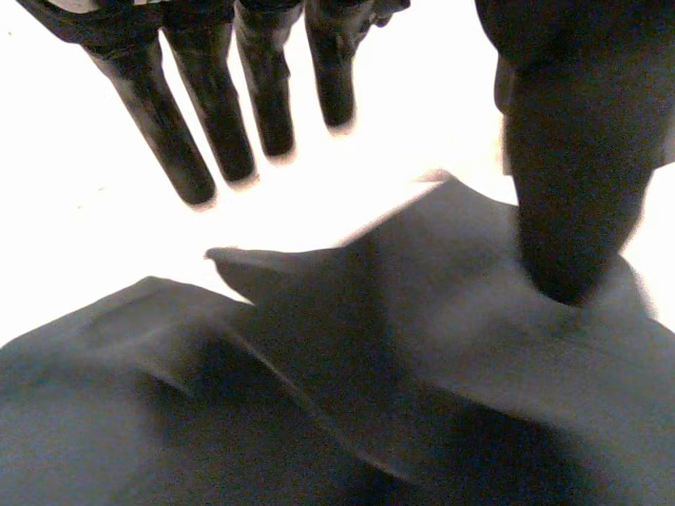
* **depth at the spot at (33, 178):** 54.9 centimetres
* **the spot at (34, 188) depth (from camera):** 55.0 centimetres
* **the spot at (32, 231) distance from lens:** 55.2 centimetres
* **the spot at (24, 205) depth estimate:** 54.5 centimetres
